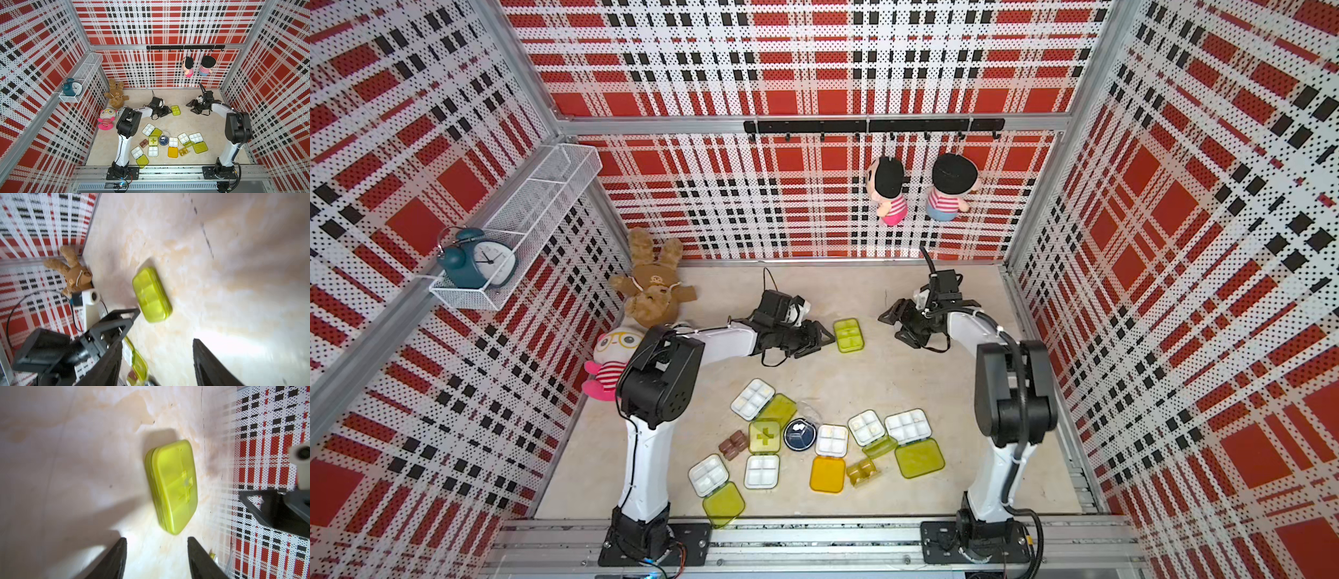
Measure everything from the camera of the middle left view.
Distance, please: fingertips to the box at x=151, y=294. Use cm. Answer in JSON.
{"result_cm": 11.4}
